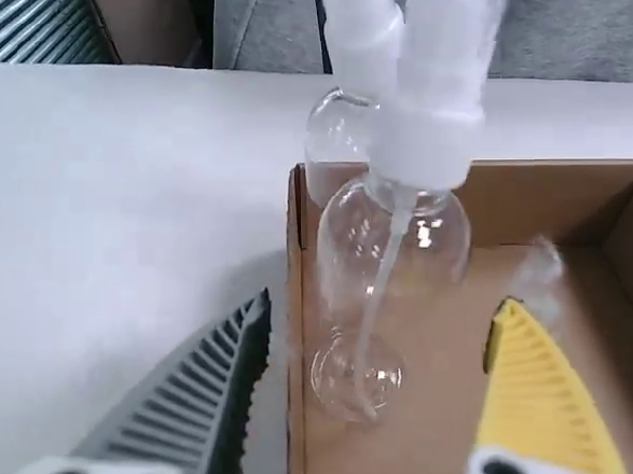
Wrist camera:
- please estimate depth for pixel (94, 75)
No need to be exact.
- 0.39 m
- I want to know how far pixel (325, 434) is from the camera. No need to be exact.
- 0.19 m
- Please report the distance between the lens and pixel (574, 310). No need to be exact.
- 0.24 m
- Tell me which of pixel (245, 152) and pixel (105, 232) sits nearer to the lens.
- Pixel (105, 232)
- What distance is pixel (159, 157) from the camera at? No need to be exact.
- 0.31 m
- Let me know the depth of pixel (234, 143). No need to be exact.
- 0.33 m
